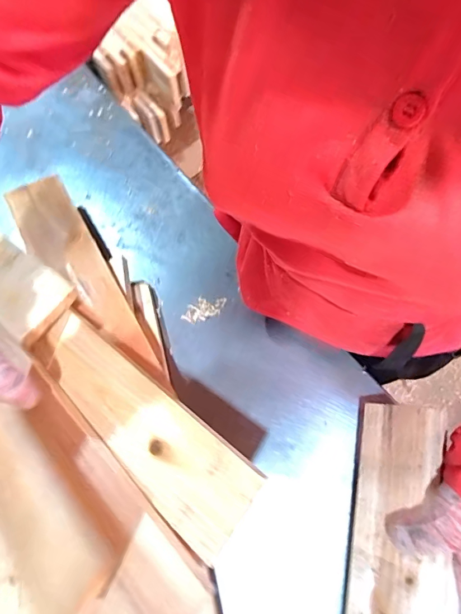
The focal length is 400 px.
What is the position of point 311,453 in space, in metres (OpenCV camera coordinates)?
(0.091, 0.164, 0.451)

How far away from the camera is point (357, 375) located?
48.2 centimetres

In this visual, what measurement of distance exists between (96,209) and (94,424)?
1.140ft

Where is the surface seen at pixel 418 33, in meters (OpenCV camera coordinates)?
(0.068, -0.100, 0.147)

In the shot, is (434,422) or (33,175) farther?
(33,175)

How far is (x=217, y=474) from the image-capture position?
12.82 inches

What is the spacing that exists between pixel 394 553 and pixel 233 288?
12.95 inches

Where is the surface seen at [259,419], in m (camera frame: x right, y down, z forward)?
(0.034, 0.131, 0.470)

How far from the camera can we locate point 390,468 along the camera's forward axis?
0.385m

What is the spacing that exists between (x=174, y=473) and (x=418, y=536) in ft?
0.681

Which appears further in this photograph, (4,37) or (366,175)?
(4,37)

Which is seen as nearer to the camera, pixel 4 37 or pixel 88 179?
pixel 4 37

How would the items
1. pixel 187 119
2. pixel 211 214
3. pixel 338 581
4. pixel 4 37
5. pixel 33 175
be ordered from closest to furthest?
pixel 4 37 < pixel 338 581 < pixel 211 214 < pixel 33 175 < pixel 187 119

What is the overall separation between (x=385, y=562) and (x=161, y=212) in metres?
0.492

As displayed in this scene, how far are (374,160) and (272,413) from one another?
0.353 meters

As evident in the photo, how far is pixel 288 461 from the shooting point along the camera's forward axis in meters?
0.448

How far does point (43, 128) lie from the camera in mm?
642

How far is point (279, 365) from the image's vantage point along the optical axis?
0.492m

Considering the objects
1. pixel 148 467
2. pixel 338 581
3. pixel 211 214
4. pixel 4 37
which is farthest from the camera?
pixel 211 214

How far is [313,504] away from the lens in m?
0.432

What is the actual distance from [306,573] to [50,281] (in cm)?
41.1

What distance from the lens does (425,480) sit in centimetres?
36.2

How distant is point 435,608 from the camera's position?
0.329 metres
